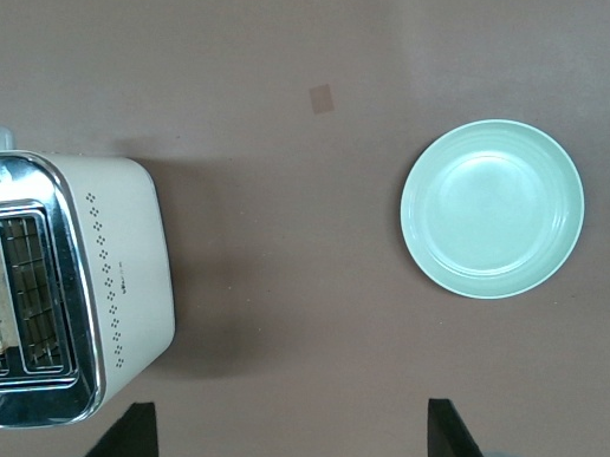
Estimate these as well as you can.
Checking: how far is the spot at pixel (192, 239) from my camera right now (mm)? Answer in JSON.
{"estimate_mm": 568}
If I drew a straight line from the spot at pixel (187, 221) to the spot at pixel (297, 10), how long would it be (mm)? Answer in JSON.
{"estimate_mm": 277}
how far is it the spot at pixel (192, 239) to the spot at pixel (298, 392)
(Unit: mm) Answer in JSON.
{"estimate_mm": 234}
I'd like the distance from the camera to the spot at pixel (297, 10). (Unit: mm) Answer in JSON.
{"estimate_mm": 520}
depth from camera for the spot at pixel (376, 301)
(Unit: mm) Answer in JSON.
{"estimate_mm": 549}
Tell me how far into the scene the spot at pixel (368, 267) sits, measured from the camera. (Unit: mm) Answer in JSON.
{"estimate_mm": 546}
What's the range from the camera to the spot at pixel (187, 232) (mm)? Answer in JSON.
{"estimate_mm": 567}
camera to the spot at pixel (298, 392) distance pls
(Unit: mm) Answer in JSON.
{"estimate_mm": 576}
